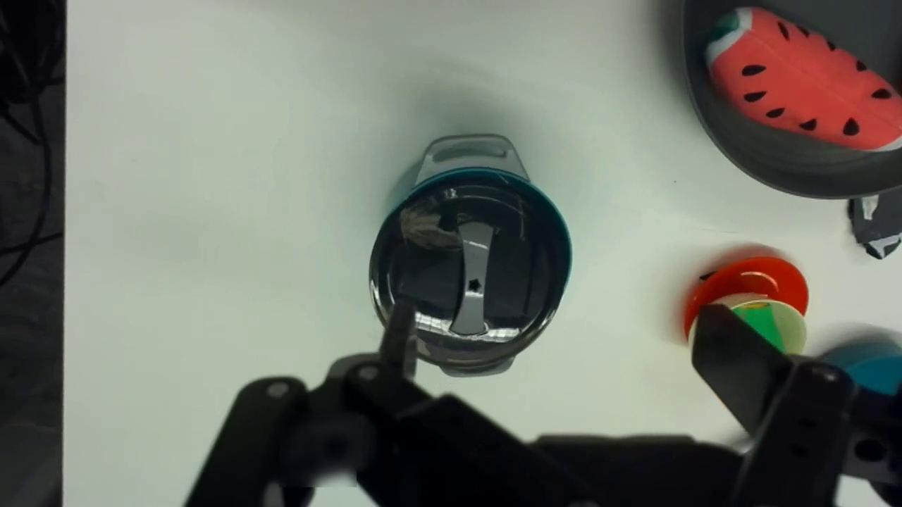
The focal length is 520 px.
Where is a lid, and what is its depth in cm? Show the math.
Location: (430, 267)
Opposite edges: (404, 202), (540, 331)
Size in pixels = sqrt((540 - 404)^2 + (331 - 202)^2) = 187 px
Actual size: about 11.3 cm
Distance = focal length * actual size / size in pixels = 520 * 11.3 / 187 = 31.4 cm
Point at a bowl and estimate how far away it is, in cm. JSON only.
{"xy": [789, 274], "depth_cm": 40.3}
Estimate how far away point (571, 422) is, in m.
0.460
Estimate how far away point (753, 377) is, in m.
0.128
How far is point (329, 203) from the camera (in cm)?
36.7
